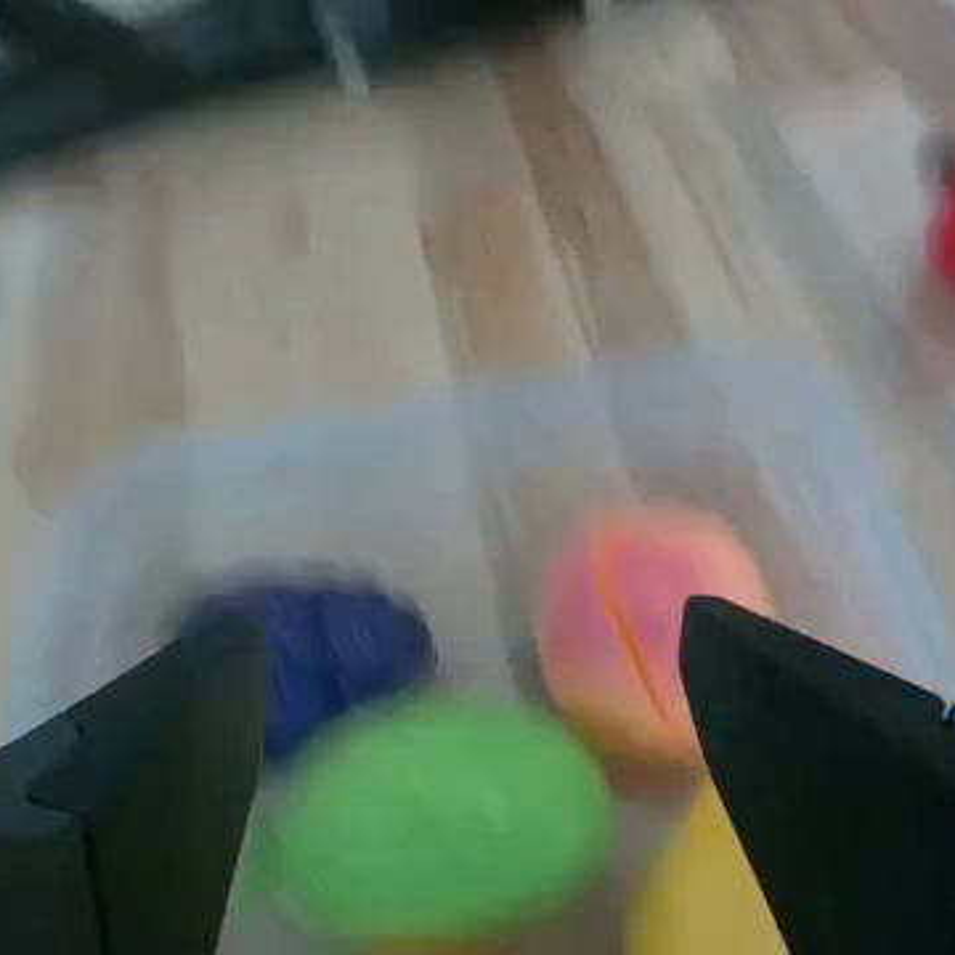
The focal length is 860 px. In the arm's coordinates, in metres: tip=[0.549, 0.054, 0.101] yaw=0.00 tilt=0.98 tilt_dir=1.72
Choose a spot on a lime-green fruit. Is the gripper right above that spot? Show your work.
Lime-green fruit: at (441, 826)
Going straight down, the gripper lands at: (524, 770)
Error right in the picture: about -0.015 m
Error up in the picture: about -0.010 m
Picture right, in the arm's axes = (cos(yaw), sin(yaw)) = (cos(0.00), sin(0.00)) = (1.000, 0.000)
Picture up, in the arm's axes = (-sin(yaw), cos(yaw)) = (0.000, 1.000)
Move = error right * picture right + error up * picture up = -0.015 * (1.000, 0.000) + (-0.010) * (0.000, 1.000) = (-0.015, -0.010) m
Goal = tip + move = (0.549, 0.054) + (-0.015, -0.010) = (0.534, 0.044) m
Distance to move = sqrt((-0.015)^2 + (-0.010)^2) = 0.018 m
Lined up (within 0.02 m)? 0.018 < 0.02, so yes
